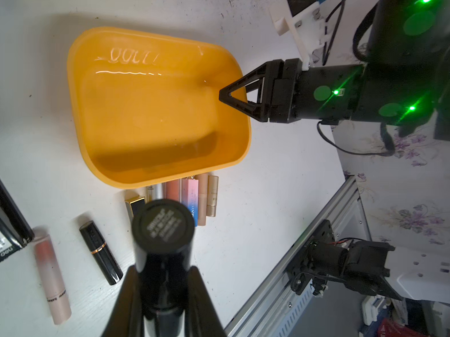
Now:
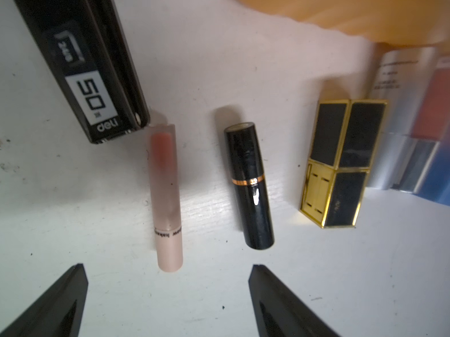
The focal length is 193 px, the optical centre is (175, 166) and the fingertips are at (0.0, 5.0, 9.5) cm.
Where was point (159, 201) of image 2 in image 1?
[46, 279]
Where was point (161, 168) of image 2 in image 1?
[44, 260]
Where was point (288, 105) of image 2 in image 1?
[112, 205]
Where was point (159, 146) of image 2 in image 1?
[41, 249]
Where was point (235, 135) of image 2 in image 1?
[83, 230]
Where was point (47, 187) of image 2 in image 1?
out of view
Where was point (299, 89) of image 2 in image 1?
[114, 197]
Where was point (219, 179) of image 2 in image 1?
[85, 253]
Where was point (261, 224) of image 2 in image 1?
[111, 268]
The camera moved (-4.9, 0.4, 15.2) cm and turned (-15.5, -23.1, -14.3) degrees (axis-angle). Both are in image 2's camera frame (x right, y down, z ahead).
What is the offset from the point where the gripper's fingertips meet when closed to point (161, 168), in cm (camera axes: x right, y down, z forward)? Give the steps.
In image 1: (44, 260)
Lens distortion: small
Corrected for the turn = (44, 260) rotated by (15.5, 23.1, 14.3) degrees = (133, 173)
Shift in x = 133 - 161 = -28 px
Pixels from centre = 133 - 175 = -42 px
Depth = (focal length * move right - pixels from centre * move ahead) / shift = (193 * (-4.9) - (-42) * 15.2) / (-28) = (-945.7 - (-638.4)) / (-28) = -307.3 / (-28) = 11.0 cm
Right of the camera = (x - centre x) * depth / focal length = (161 - 175) * 11.0 / 193 = -0.8 cm
Down from the camera = (y - centre y) * depth / focal length = (168 - 166) * 11.0 / 193 = 0.1 cm
Offset = (right, down, depth) - fingertips = (-0.8, 0.1, 11.0) - (0.0, 5.0, 9.5) = (-0.8, -4.9, 1.5) cm
Is that point where the fingertips would close? no
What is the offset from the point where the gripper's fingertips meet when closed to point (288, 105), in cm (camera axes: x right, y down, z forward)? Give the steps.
In image 1: (112, 205)
Lens distortion: small
Corrected for the turn = (112, 205) rotated by (15.5, 23.1, 14.3) degrees = (191, 145)
Shift in x = 191 - 288 = -97 px
Pixels from centre = 191 - 175 = 16 px
Depth = (focal length * move right - pixels from centre * move ahead) / shift = (193 * (-4.9) - 16 * 15.2) / (-97) = (-945.7 - 243.2) / (-97) = -1188.9 / (-97) = 12.3 cm
Right of the camera: about 7.3 cm
Down from the camera: about -3.7 cm
Offset = (right, down, depth) - fingertips = (7.3, -3.7, 12.3) - (0.0, 5.0, 9.5) = (7.3, -8.7, 2.8) cm
Is that point where the fingertips would close? no
